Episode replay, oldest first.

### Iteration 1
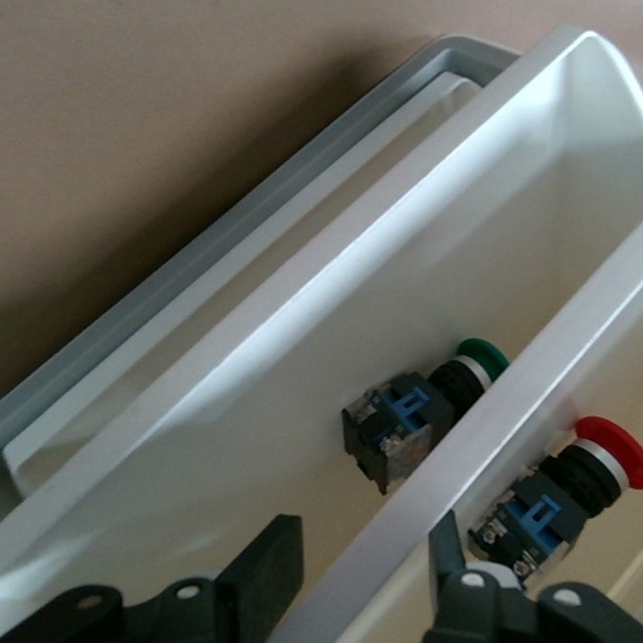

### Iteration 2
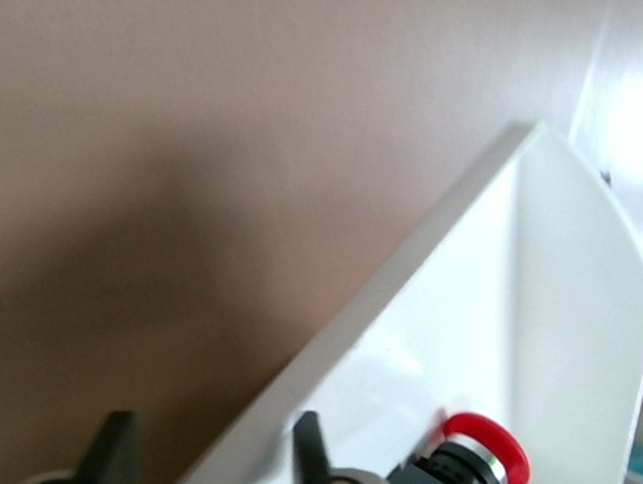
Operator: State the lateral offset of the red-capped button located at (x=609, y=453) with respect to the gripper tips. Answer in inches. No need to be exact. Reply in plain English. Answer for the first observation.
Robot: Roughly 4 in to the right for the red-capped button located at (x=609, y=453).
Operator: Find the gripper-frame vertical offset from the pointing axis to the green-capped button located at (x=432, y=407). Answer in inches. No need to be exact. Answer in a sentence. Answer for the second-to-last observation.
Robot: Shift 1 in up to line up.
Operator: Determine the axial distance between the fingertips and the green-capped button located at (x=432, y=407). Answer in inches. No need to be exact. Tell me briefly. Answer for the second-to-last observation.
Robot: 2 in ahead.
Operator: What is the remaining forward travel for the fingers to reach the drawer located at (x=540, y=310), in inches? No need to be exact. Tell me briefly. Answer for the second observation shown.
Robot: About 6 in along the axis.
